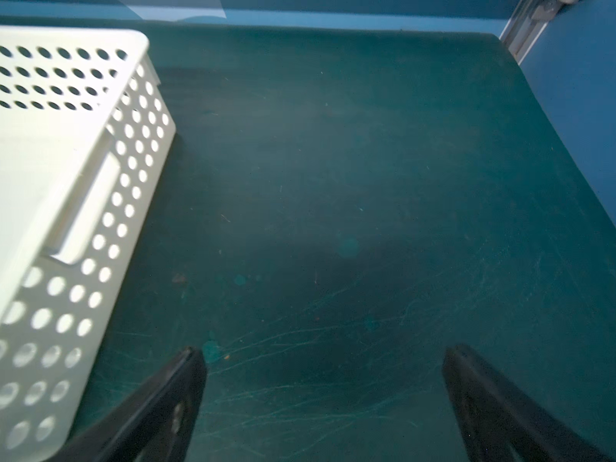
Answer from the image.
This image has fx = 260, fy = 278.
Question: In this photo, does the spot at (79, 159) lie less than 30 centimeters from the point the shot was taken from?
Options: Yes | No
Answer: Yes

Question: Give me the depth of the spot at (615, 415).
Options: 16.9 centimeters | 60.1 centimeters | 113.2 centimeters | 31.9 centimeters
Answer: 16.9 centimeters

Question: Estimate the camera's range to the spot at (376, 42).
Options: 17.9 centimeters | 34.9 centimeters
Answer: 34.9 centimeters

